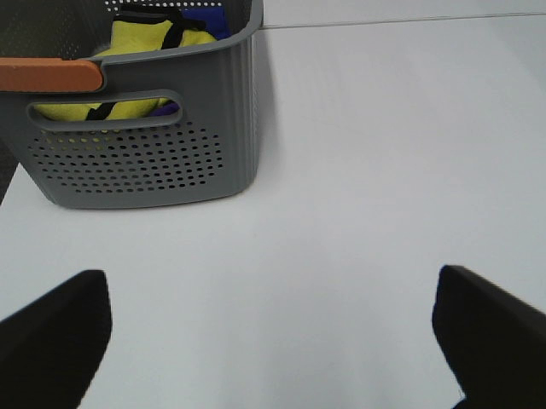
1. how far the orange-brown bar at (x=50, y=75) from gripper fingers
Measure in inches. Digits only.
9.8
